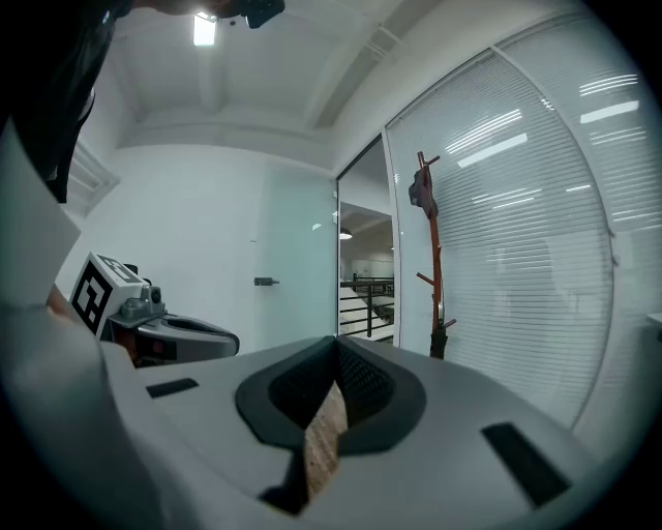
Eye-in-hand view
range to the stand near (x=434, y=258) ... 0.61 metres.
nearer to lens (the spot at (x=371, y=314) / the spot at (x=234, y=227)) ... The spot at (x=234, y=227).
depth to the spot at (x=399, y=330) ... 0.92 metres.
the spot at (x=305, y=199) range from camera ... 1.65 metres.
